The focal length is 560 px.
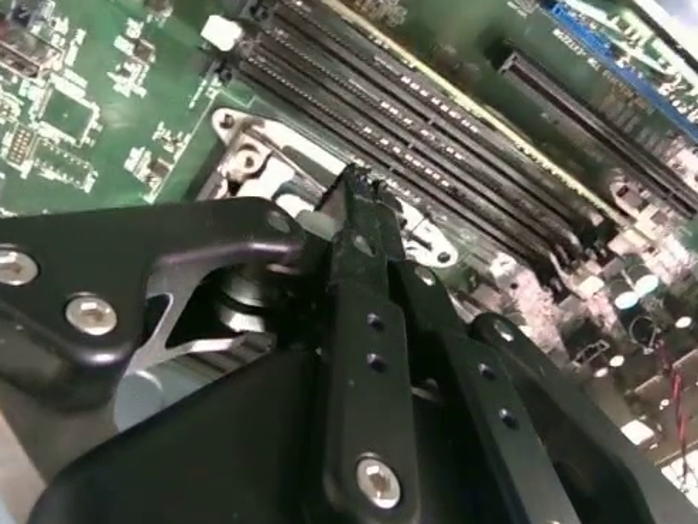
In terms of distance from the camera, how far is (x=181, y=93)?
0.578 feet

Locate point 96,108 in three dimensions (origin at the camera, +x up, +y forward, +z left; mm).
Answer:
(51, 179, 83)

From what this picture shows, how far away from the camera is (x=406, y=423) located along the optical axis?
0.075 meters

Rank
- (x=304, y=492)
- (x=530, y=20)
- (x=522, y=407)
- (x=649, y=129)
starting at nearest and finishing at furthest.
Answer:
(x=304, y=492), (x=522, y=407), (x=530, y=20), (x=649, y=129)

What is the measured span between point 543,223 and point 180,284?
0.150 metres

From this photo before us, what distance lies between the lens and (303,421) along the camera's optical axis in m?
0.076

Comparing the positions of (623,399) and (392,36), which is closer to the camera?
(392,36)

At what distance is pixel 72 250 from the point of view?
7.6cm

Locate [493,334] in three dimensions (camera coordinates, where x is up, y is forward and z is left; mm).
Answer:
(-14, 115, -29)

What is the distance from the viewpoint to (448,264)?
0.702ft

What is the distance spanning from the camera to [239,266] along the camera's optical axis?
0.339ft

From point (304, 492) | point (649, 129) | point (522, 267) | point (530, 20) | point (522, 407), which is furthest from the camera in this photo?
point (522, 267)

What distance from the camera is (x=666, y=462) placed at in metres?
0.228

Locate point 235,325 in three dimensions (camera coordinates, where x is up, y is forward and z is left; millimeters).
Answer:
(-12, 107, 22)

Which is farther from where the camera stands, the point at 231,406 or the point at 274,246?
the point at 274,246

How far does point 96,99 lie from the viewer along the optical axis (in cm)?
17.7

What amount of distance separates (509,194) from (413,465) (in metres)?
0.146

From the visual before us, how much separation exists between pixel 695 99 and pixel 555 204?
2.01 inches

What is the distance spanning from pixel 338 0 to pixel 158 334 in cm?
11.4

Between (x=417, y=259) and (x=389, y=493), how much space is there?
148mm

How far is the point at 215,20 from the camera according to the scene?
14.6 cm

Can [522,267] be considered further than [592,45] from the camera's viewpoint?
Yes

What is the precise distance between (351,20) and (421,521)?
136 mm
